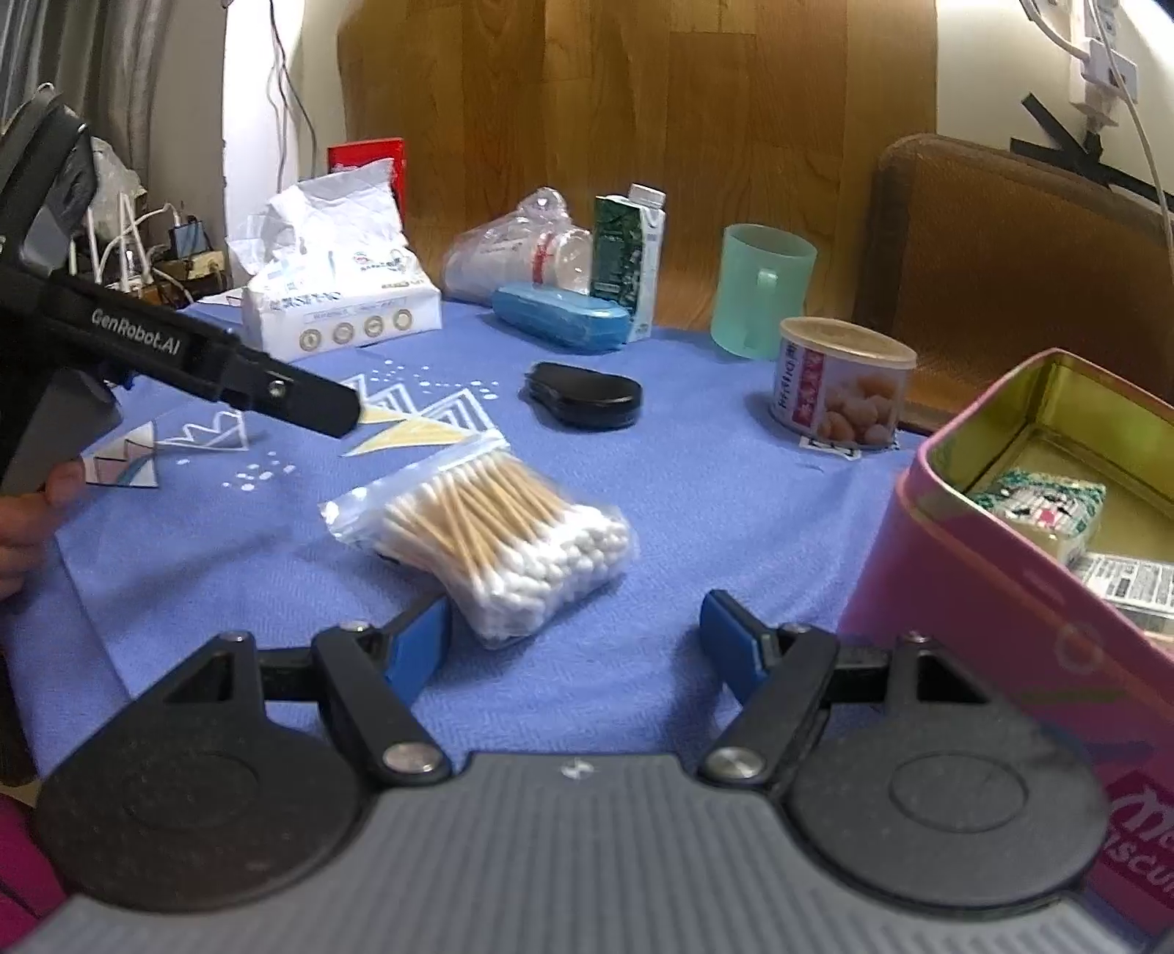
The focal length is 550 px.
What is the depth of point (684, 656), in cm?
14.9
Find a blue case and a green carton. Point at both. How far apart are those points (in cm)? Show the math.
Blue case: pixel (560, 315), depth ≈ 40.0 cm
Green carton: pixel (624, 257), depth ≈ 41.2 cm
Gap in the image plane ≈ 7.3 cm
Depth gap = 41.2 - 40.0 = 1.2 cm
Distance = sqrt(gap in the image plane^2 + depth gap^2) = sqrt(7.3^2 + 1.2^2) = 7.4 cm
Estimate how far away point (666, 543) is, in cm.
19.6
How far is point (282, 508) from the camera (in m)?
0.210
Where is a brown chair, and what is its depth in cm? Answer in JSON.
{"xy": [1012, 249], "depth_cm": 32.5}
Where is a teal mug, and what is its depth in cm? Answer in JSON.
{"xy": [763, 290], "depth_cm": 38.6}
